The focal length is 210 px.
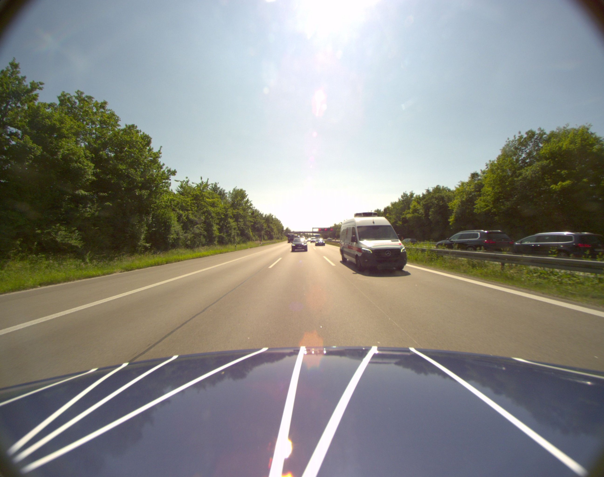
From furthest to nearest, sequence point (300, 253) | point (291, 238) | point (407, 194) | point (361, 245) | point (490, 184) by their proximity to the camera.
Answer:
point (291, 238) → point (407, 194) → point (490, 184) → point (300, 253) → point (361, 245)

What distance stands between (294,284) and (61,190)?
15.5 metres

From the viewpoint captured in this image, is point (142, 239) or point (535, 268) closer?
point (535, 268)

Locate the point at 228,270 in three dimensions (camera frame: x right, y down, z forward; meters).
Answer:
(-4.26, 1.66, 12.09)

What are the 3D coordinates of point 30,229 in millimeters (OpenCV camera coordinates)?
(-14068, -578, 10933)

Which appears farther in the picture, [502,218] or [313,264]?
[502,218]

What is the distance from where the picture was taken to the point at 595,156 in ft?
73.0

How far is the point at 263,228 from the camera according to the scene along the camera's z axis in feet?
250

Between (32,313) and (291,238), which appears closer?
(32,313)

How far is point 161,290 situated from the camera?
7.55 metres

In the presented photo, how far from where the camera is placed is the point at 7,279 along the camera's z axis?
917cm

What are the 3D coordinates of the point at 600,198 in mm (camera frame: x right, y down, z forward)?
(31436, -4516, 22438)

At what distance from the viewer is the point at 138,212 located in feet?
63.5

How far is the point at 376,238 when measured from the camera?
488 inches

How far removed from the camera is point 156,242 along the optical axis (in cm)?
2079

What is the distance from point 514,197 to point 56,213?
160ft

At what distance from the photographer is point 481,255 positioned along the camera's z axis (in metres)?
9.46

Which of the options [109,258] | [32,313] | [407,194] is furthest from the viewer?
[407,194]

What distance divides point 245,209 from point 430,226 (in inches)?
1769

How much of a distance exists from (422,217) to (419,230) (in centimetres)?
318

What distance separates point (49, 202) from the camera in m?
12.0

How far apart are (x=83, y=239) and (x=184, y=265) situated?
635 cm

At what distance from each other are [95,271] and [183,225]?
1416 cm
